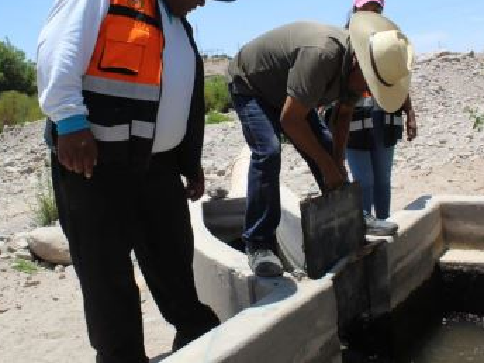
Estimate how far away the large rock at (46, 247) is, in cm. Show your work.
Edges: (27, 245), (68, 245)
Actual size ~ 30.9 cm
Size in the image = 68 - 27 = 41 px
Focal length ~ 680 px
Depth = focal length * actual size / size in the image = 680 * 30.9 / 41 = 512.5 cm
